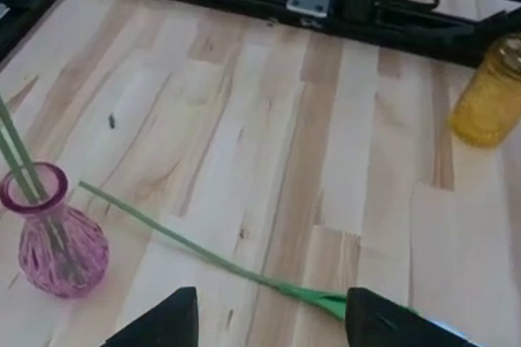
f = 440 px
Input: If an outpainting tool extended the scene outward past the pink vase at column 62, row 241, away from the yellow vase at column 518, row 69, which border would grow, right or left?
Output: left
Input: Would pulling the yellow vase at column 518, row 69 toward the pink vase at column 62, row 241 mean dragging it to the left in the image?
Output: yes
